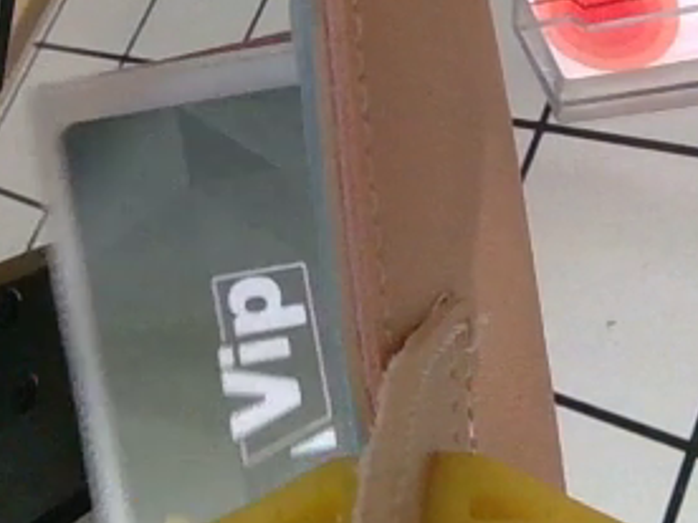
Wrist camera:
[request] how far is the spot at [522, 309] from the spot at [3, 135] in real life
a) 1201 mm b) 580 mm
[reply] b
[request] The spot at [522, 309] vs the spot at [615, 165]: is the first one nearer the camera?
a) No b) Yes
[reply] b
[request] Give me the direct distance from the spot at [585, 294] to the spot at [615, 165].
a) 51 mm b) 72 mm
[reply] a
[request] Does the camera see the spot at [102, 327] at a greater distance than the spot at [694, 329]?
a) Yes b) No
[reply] b
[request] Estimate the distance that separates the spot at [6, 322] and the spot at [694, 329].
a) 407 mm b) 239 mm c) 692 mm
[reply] b
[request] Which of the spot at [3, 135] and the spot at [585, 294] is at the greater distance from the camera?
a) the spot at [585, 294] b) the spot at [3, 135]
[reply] b
